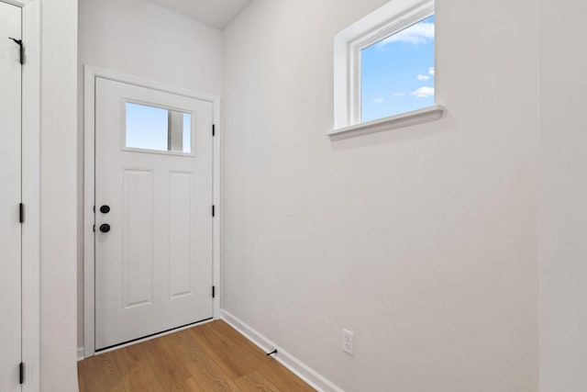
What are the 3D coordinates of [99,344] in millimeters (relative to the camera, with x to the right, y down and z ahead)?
(-1454, 1114, 2150)

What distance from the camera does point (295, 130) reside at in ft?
6.32

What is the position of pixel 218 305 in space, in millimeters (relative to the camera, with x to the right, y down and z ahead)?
(-716, 1046, 2748)

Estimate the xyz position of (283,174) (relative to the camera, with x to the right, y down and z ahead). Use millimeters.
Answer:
(-68, -150, 2037)

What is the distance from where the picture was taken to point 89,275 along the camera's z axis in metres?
2.11

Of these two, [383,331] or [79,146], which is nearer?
[383,331]

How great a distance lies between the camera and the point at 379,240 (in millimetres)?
1422

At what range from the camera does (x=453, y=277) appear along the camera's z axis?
45.3 inches

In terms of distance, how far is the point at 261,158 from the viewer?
89.3 inches

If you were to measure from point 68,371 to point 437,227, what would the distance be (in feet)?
6.54

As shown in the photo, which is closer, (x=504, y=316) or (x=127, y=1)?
(x=504, y=316)

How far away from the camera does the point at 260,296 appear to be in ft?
7.50

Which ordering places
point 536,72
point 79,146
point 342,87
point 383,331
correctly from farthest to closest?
point 79,146 > point 342,87 > point 383,331 > point 536,72

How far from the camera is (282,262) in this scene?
6.77 feet

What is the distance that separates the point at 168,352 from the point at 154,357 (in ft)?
0.31

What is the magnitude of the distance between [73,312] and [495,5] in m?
2.38

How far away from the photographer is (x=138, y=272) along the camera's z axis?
233cm

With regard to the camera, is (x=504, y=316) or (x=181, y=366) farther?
(x=181, y=366)

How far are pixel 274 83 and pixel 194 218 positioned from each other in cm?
138

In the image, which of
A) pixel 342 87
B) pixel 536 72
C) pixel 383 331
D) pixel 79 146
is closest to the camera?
pixel 536 72

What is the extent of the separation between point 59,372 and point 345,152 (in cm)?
190

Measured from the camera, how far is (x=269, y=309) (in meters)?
2.18

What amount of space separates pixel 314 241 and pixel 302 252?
0.48 feet
